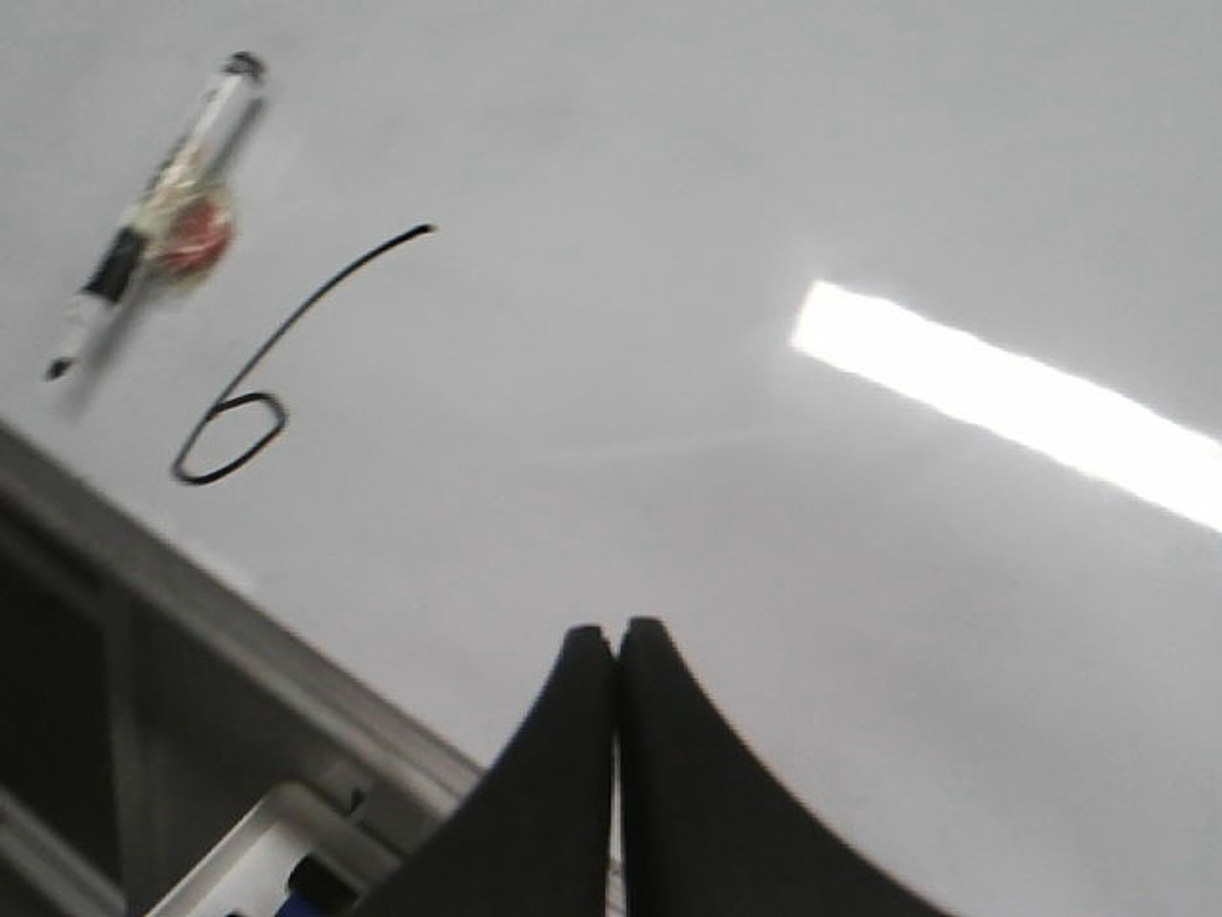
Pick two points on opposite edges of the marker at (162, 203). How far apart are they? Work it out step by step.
True span ≈ 14.7 cm
Endpoints: (51, 376), (256, 59)
Span in the image = √((256 − 51)² + (376 − 59)²) = 378 px
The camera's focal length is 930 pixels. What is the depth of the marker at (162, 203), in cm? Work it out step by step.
Distance from the camera = focal length × true span / span in the image = 930 × 14.7 / 378 = 36.2 cm
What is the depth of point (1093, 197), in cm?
31.7
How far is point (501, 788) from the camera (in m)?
0.077
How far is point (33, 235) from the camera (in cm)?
38.7
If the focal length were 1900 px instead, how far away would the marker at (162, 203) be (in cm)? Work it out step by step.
Distance from the camera = focal length × true span / span in the image = 1900 × 14.7 / 378 = 73.9 cm
